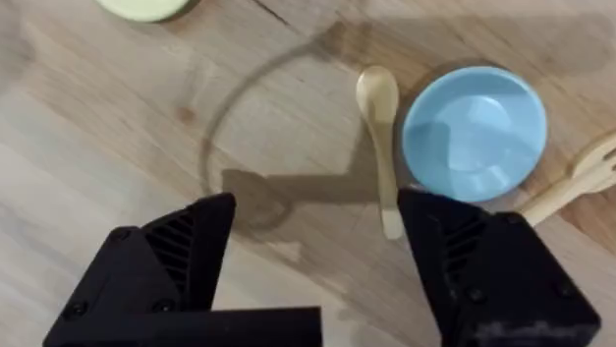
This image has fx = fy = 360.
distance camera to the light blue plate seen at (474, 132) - 20.8 cm
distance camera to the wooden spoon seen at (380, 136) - 21.9 cm
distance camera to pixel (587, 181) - 20.8 cm
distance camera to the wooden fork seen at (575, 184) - 20.9 cm
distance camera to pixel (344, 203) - 23.9 cm
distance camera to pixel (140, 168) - 25.1 cm
